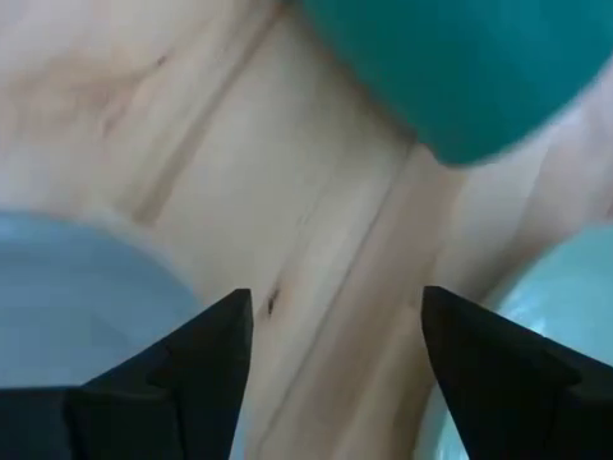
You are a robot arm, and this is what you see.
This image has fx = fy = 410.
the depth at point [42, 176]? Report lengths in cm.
12.3cm.
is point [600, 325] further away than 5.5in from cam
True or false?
True.
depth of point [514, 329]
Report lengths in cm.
8.0cm.
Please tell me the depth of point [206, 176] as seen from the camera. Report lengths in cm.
14.5cm.
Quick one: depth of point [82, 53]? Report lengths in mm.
127mm.
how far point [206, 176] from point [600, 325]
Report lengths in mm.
233mm.
